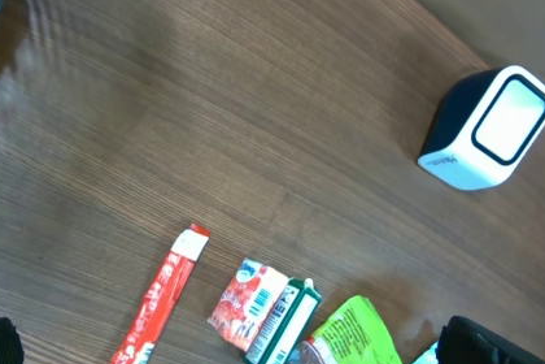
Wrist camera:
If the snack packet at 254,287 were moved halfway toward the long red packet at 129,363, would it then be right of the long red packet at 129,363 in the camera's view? yes
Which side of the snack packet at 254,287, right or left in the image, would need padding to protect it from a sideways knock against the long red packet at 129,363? left
